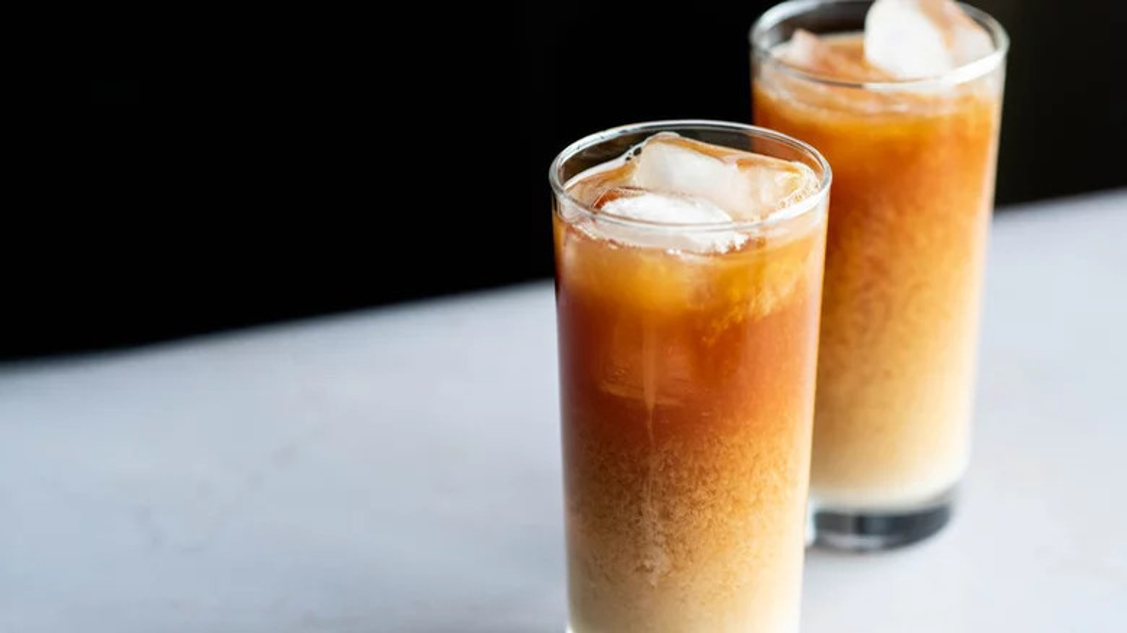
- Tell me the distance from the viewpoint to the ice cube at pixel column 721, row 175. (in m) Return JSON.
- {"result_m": 0.565}
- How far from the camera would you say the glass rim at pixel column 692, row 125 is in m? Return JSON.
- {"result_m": 0.603}
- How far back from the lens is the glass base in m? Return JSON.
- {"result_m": 0.661}
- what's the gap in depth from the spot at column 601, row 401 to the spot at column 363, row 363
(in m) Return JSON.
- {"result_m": 0.198}
